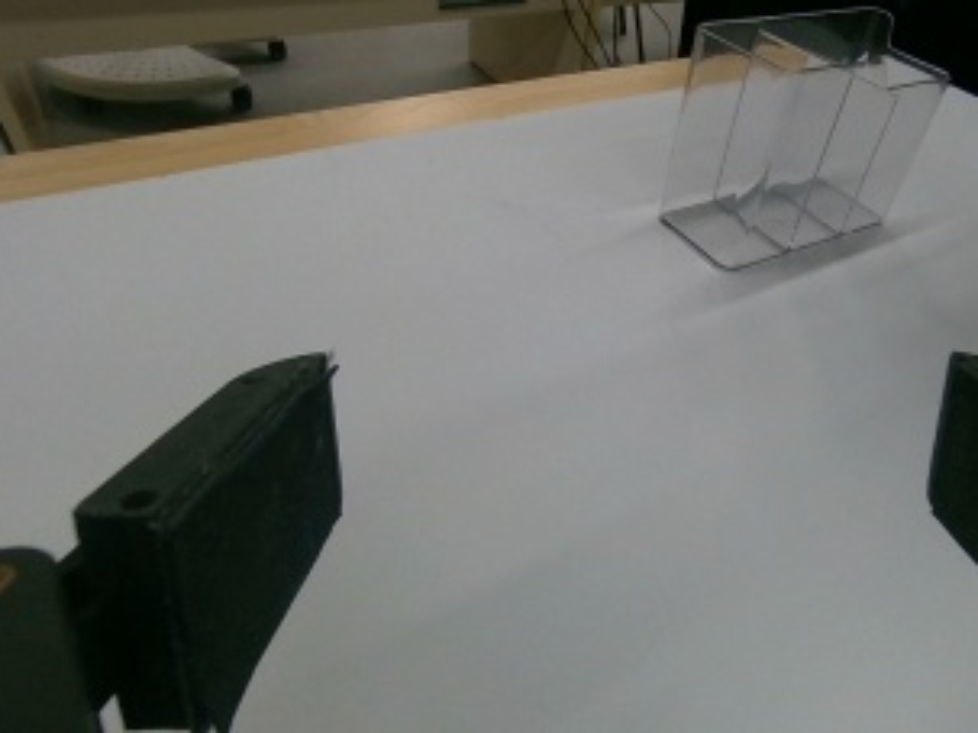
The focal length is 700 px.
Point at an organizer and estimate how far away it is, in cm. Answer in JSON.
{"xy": [811, 104], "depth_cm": 29.9}
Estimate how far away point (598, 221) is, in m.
0.37
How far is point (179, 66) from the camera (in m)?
1.61
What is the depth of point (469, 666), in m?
0.19
